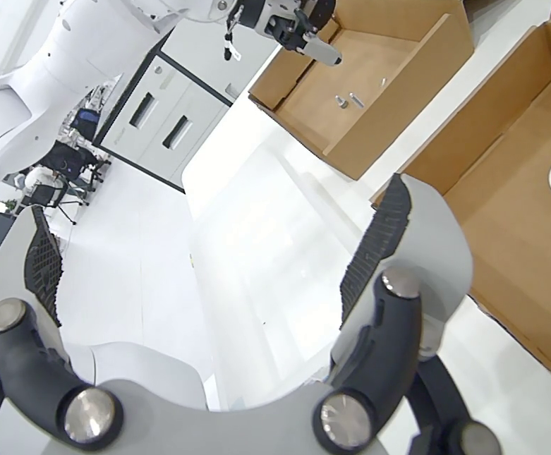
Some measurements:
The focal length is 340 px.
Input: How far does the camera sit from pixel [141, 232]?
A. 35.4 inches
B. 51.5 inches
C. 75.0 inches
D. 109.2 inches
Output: D. 109.2 inches
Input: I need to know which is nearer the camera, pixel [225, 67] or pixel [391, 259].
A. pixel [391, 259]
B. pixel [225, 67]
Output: A. pixel [391, 259]
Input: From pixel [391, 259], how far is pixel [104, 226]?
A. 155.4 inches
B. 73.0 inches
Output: A. 155.4 inches
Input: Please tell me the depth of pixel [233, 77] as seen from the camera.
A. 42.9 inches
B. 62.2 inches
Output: A. 42.9 inches
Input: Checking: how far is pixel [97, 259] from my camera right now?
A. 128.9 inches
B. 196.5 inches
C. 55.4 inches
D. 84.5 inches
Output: A. 128.9 inches
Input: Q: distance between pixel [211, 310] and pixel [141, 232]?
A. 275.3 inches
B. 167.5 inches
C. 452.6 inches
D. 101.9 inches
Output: D. 101.9 inches
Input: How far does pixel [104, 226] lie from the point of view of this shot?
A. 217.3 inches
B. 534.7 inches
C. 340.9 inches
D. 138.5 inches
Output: D. 138.5 inches
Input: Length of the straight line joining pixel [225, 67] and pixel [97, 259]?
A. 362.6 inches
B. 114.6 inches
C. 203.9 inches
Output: B. 114.6 inches
